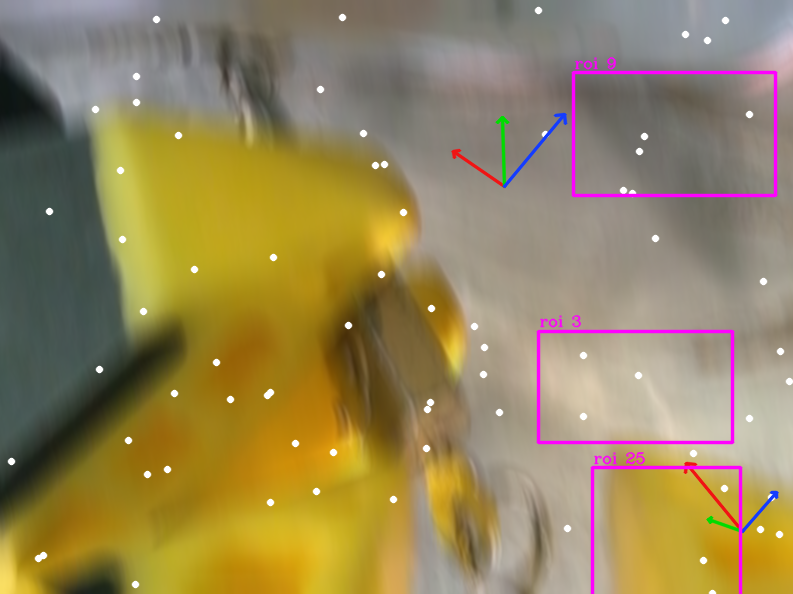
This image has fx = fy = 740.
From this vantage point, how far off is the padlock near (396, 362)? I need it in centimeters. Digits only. 9
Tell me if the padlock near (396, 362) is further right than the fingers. No
